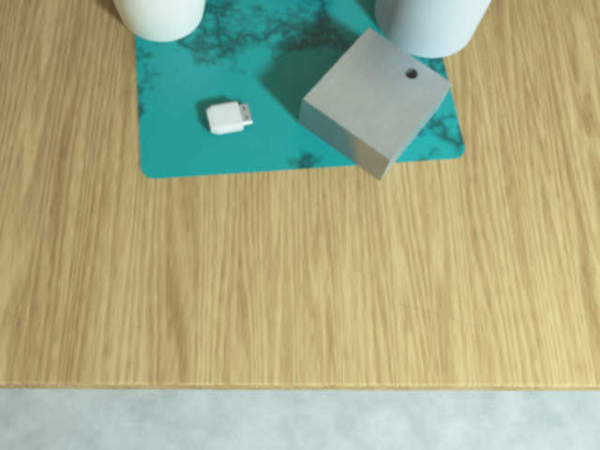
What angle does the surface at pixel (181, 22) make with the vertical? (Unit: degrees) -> 6 deg
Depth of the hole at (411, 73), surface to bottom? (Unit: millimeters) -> 13 millimetres
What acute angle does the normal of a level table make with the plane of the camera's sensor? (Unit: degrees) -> 67 deg
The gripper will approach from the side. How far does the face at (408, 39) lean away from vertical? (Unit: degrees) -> 0 deg
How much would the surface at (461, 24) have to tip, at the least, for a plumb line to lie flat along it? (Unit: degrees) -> 0 deg
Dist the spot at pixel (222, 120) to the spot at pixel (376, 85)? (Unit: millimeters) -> 146 millimetres
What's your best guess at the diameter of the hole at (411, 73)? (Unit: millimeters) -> 12 millimetres
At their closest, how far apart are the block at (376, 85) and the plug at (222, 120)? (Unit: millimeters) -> 44 millimetres
